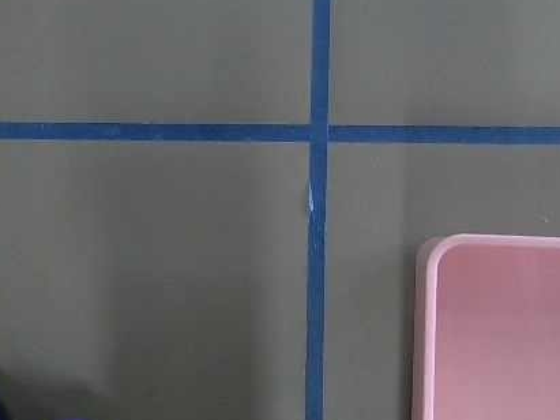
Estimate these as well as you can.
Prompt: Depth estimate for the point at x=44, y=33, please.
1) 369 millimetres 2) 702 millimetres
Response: 1

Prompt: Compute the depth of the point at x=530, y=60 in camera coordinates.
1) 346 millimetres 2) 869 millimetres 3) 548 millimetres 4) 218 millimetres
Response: 1

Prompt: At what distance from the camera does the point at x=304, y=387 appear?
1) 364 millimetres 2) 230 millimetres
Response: 1

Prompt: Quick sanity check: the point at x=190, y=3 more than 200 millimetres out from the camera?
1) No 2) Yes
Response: 2

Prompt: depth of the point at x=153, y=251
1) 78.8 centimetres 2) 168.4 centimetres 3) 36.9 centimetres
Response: 3

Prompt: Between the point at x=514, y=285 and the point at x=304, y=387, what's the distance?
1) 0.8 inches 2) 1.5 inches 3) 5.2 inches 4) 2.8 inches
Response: 3

